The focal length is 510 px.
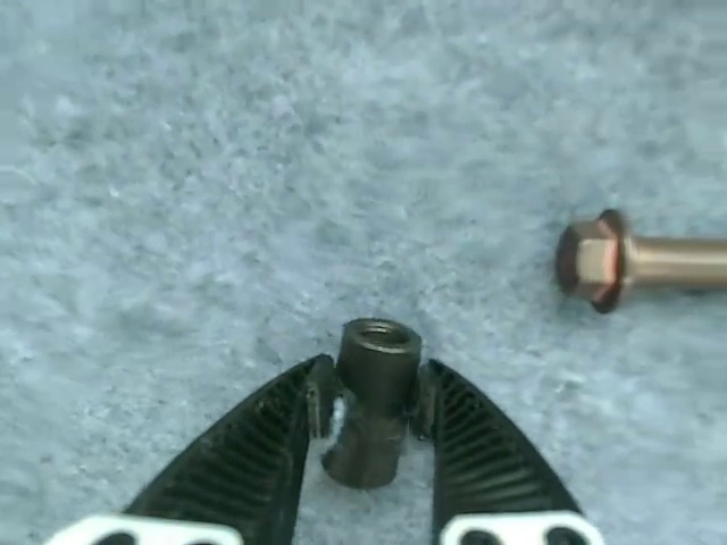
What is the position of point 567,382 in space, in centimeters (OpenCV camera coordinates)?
(4.3, 2.5, 11.7)

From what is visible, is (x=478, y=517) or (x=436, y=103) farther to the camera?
(x=436, y=103)

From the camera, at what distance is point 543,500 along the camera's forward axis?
81 mm

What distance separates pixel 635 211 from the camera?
4.19 inches

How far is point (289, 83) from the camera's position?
111mm

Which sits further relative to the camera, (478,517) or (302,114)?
(302,114)

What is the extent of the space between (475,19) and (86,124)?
0.090 m

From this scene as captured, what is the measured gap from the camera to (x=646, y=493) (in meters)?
0.120

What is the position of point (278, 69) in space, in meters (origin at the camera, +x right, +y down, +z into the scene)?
(-0.021, -0.044, 0.110)

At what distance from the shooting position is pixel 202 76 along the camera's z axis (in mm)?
113

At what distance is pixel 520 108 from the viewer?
0.105 metres

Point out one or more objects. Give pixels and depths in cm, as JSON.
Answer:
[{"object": "sleeve", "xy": [378, 350], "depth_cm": 10.3}]

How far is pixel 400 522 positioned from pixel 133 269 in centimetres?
9.2

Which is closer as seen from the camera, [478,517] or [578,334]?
[478,517]

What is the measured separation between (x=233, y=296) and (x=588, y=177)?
0.084 meters

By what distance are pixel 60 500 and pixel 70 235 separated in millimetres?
79

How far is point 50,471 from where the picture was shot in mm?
145

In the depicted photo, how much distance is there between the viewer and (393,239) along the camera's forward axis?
0.378ft
